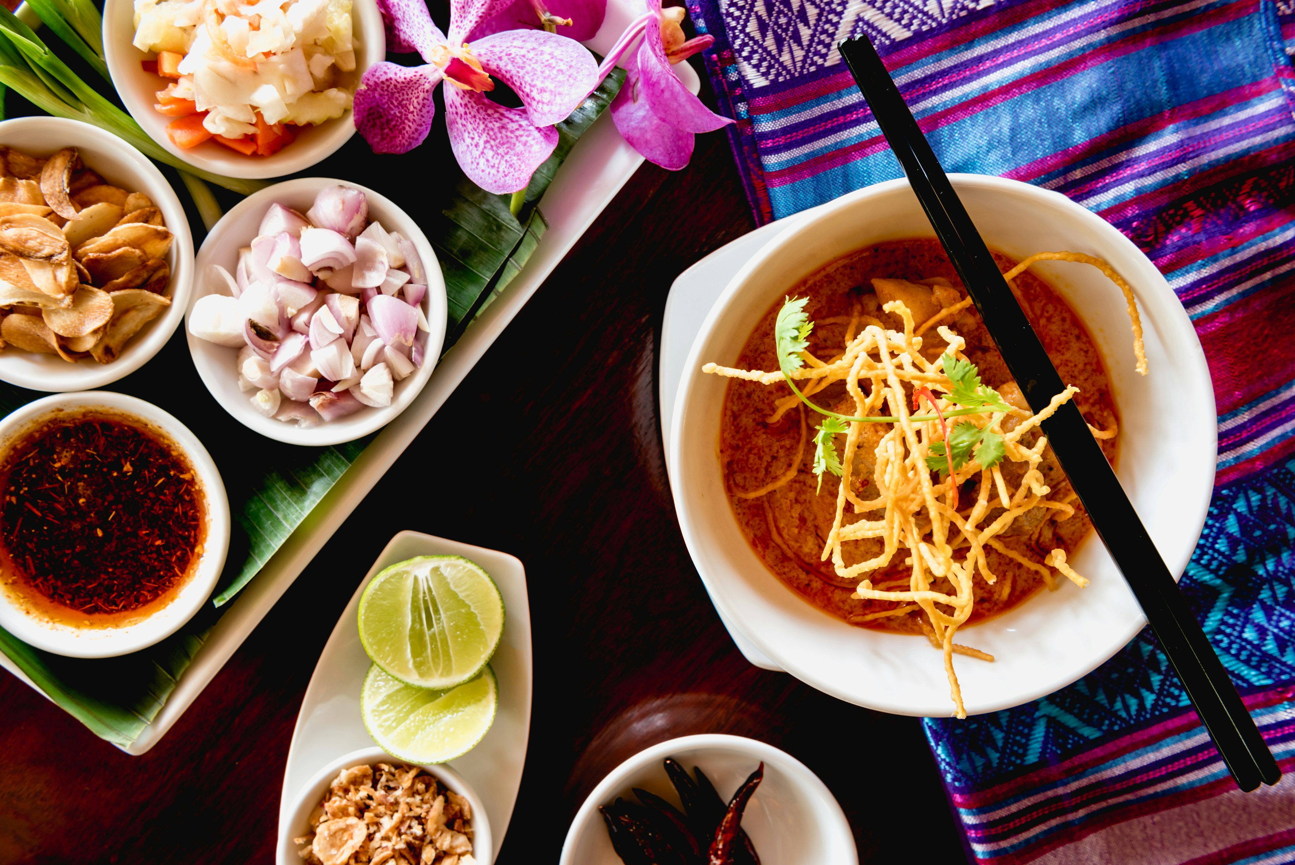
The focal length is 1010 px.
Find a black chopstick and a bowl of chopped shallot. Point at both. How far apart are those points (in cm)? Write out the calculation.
Black chopstick: at (1068, 431), depth ≈ 25.9 cm
Bowl of chopped shallot: at (315, 310), depth ≈ 30.2 cm
Difference across the image ≈ 21.0 cm
Depth difference = 30.2 − 25.9 = 4.3 cm
Distance = √(difference across the image² + depth difference²) = √(21.0² + 4.3²) = 21.4 cm
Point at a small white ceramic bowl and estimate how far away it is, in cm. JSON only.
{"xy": [1142, 458], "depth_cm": 28.9}
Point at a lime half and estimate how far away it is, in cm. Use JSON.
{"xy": [431, 620], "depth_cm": 32.6}
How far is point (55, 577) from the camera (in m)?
0.322
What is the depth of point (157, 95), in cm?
29.9
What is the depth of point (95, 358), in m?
0.291
